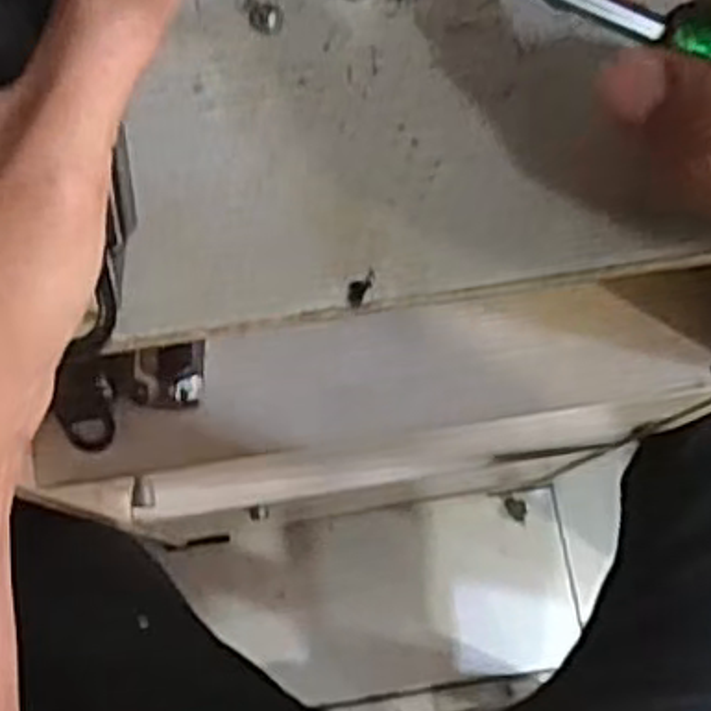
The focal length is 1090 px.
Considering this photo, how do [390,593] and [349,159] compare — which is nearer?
[349,159]

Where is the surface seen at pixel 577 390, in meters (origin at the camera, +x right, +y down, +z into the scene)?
(0.113, 0.019, 0.567)

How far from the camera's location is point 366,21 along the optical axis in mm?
302

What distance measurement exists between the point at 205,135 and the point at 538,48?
93 millimetres

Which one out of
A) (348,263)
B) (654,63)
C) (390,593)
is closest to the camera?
(654,63)

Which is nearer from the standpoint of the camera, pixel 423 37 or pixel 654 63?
pixel 654 63

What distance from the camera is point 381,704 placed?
110.9 centimetres

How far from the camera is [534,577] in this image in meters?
1.15

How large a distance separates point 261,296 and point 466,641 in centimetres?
90.7

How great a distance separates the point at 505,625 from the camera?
113.7cm

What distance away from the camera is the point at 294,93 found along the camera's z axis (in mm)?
299

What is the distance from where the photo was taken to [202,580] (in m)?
1.12

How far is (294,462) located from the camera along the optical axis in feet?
2.71

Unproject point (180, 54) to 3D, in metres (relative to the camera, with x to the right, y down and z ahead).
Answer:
(-0.049, -0.083, 0.300)

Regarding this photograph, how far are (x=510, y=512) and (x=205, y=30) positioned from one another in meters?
0.92

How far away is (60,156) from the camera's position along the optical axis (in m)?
0.22

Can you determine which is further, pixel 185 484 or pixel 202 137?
pixel 185 484

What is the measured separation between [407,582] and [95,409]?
65.4 cm

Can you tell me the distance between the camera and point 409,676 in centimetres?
111.8

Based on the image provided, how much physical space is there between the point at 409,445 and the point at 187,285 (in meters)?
0.54

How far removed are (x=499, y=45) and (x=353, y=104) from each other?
4.3 cm

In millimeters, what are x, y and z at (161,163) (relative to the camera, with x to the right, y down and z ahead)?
(-53, -52, 295)

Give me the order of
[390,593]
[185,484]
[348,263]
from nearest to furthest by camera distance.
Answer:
[348,263] → [185,484] → [390,593]
